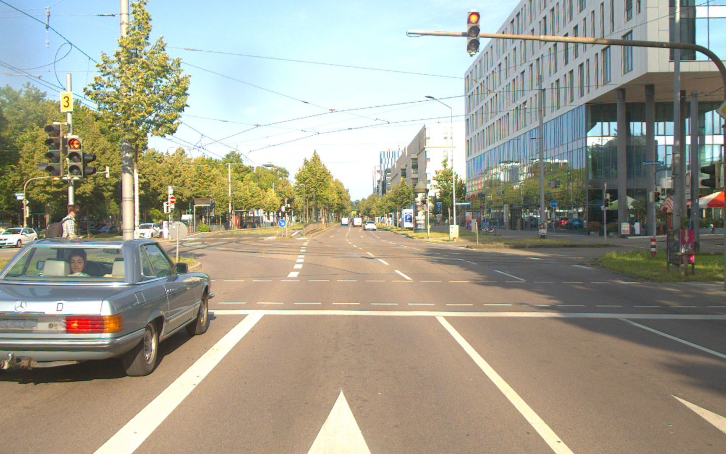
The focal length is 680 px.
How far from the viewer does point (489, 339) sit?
8.91 meters

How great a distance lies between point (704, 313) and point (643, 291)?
3232mm

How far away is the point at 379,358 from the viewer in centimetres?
763

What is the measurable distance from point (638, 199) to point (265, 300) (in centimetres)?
4364

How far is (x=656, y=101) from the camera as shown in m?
57.7

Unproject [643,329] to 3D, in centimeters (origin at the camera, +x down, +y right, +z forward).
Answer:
(143, 411, 998)

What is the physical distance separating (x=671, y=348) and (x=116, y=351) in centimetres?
657

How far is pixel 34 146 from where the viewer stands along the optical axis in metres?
63.7

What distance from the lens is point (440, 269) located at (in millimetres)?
20684

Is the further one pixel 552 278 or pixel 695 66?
pixel 695 66

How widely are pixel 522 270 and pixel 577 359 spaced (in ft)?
41.4

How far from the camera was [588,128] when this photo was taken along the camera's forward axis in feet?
190

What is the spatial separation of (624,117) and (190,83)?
135 ft

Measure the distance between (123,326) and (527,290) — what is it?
10840mm

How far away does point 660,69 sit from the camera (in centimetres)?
4544

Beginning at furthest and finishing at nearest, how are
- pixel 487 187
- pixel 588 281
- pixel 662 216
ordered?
pixel 487 187
pixel 662 216
pixel 588 281

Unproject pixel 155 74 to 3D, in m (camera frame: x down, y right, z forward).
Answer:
(-3.93, -5.60, 18.27)

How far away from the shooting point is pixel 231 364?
7.21 meters

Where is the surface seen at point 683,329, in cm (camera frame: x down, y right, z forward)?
(145, 478, 1014)

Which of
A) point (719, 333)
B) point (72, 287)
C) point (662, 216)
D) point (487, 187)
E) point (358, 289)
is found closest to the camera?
point (72, 287)

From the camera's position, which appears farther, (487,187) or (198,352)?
(487,187)

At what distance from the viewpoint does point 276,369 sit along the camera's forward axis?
280 inches

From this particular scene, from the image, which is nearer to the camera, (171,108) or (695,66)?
(171,108)
